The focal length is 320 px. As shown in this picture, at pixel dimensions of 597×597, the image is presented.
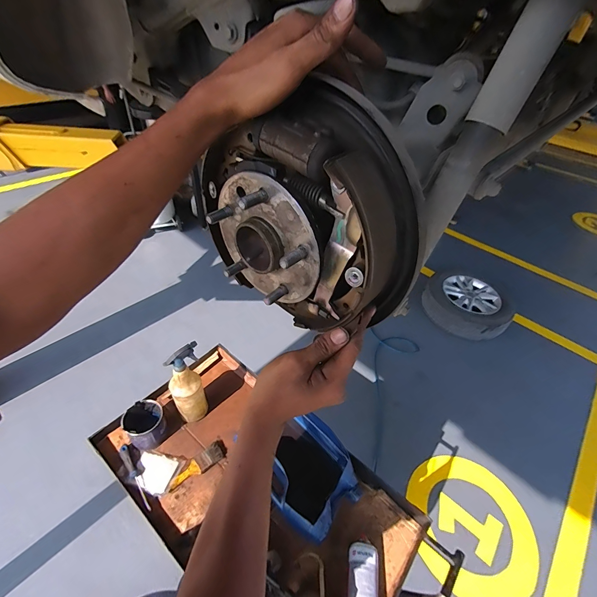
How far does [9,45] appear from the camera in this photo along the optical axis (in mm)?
507

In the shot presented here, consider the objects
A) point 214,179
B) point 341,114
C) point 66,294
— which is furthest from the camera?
point 214,179

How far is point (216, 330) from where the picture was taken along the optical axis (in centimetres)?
221.6

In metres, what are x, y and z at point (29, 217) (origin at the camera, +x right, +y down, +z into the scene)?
(-0.209, -0.063, 0.250)

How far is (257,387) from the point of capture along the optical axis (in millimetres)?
343

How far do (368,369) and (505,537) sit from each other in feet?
3.34

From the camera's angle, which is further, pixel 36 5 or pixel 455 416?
pixel 455 416

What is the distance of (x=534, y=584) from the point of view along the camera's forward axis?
1.34m

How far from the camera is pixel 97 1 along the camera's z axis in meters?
0.49

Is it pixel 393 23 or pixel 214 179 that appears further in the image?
pixel 393 23

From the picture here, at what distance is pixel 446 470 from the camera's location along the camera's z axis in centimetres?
166.4

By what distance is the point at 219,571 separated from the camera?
0.31 m

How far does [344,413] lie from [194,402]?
155.8cm

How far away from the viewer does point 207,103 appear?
275 millimetres

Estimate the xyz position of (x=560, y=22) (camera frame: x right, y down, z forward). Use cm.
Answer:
(28.2, -29.7, 34.5)

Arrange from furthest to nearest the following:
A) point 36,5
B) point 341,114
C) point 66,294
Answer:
point 36,5 → point 341,114 → point 66,294

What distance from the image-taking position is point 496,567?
1397mm

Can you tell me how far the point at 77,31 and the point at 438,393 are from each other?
2.10m

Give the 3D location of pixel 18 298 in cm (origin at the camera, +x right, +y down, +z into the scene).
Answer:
(-21.6, 0.0, 24.8)

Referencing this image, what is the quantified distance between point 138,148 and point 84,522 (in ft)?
5.82

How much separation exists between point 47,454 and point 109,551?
26.59 inches

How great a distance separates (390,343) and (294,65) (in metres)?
2.05

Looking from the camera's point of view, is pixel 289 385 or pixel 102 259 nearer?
pixel 102 259
